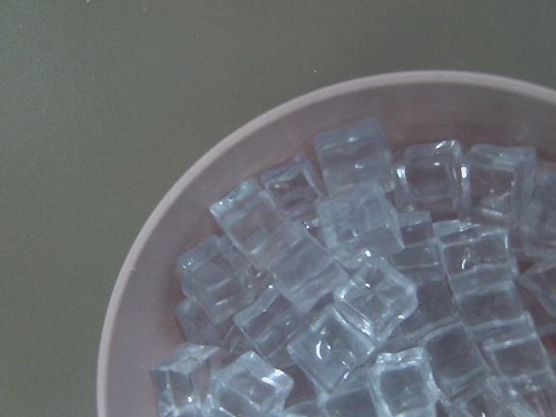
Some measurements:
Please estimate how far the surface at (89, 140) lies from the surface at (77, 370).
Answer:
Around 13.0cm, point to point.
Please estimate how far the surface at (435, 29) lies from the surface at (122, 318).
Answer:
Around 19.2cm, point to point.
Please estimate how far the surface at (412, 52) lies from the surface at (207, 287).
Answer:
Around 15.1cm, point to point.
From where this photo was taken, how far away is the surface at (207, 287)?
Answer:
Maybe 16.6cm.
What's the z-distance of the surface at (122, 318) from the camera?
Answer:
14.5cm.
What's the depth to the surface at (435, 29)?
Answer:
Depth: 21.7cm.
